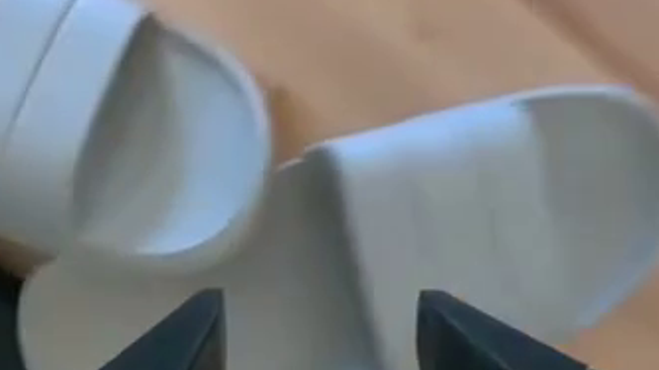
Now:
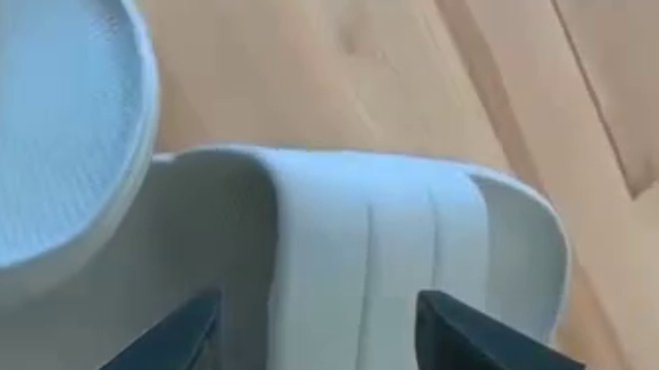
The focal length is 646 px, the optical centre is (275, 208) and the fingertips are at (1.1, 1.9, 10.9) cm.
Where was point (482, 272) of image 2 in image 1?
[537, 190]
